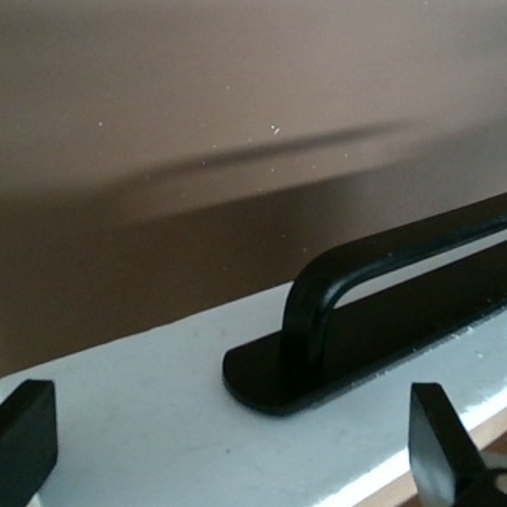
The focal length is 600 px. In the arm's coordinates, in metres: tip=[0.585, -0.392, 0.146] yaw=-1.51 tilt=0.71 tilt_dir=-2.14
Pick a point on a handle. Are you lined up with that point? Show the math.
Handle: at (349, 264)
Spot straight below the gripper: (55, 174)
Gap right in the image ≈ 0.052 m
Gap up in the image ≈ 0.014 m, after correcting for the viewing angle (in raw pixels, the point is below the landing spot)
Image right, in the arm's axes = (cos(yaw), sin(yaw)) = (cos(-1.51), sin(-1.51)) = (0.061, -0.998)
Image up, in the arm's axes = (-sin(yaw), cos(yaw)) = (0.998, 0.061)
Move = gap right × image right + gap up × image up = 0.052 × (0.061, -0.998) + 0.014 × (0.998, 0.061) = (0.017, -0.051) m
Target = tip + move = (0.585, -0.392) + (0.017, -0.051) = (0.602, -0.443) m
Length of the move = √(0.017² + (-0.051)²) = 0.054 m
Lined up (within 0.02 m)? 0.054 ≥ 0.02, so no
